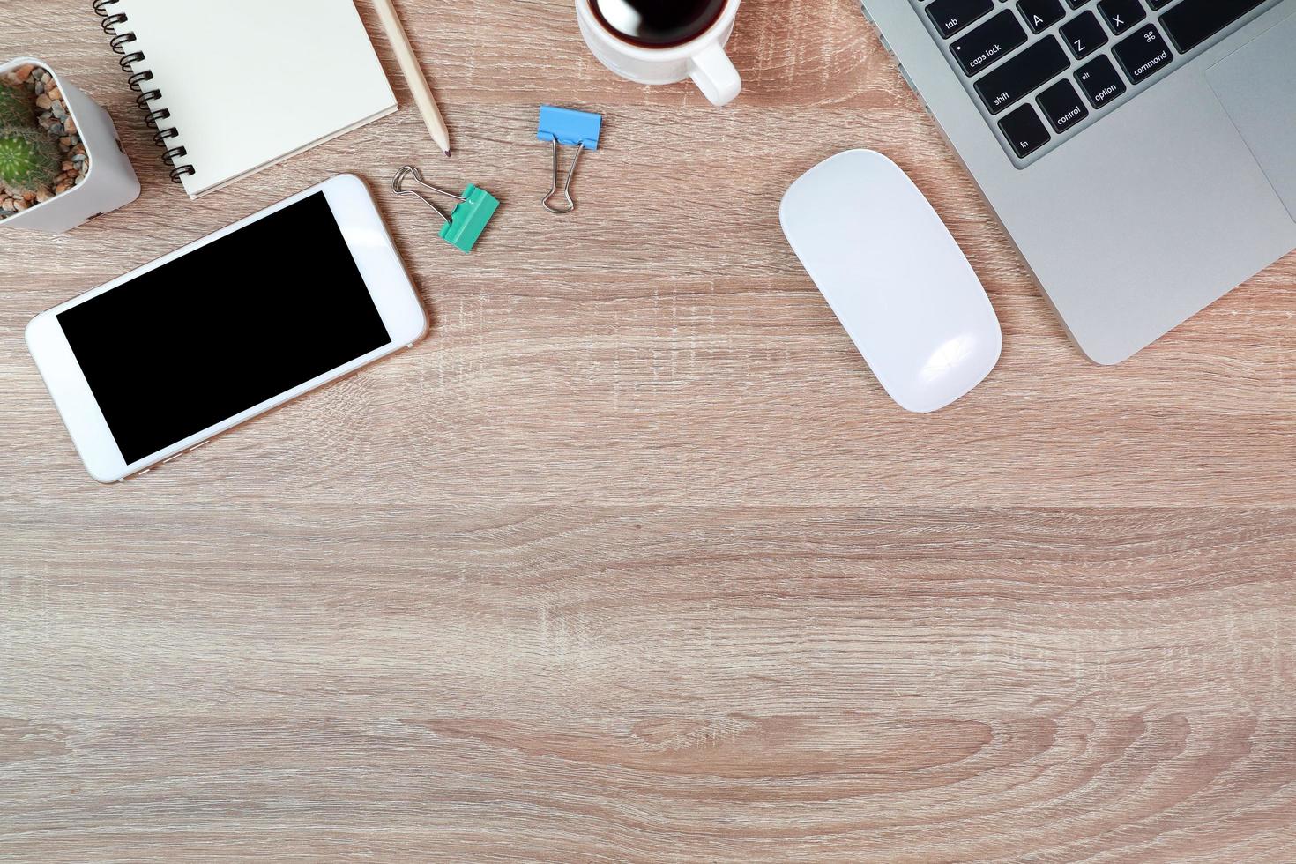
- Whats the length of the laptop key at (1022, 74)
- I'd say 3.8 cm.
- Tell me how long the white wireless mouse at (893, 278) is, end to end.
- 11.1 cm or so.
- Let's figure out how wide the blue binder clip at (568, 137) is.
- I'd estimate 2.7 cm.
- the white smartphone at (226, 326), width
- Looks like 7.6 cm.
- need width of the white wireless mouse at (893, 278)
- It measures about 5.7 cm.
